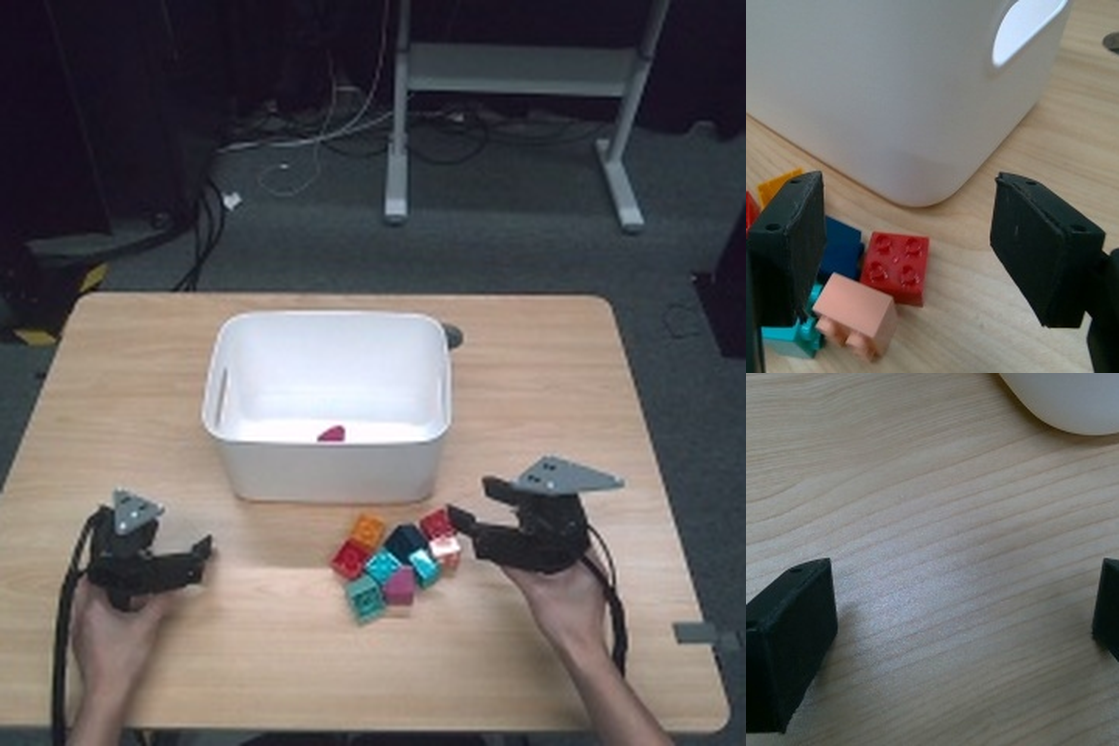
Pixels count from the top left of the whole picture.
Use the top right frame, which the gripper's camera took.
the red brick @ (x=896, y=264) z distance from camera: 17 cm
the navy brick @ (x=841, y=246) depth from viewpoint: 18 cm
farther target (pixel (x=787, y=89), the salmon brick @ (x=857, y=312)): Pixel (x=787, y=89)
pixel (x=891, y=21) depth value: 11 cm
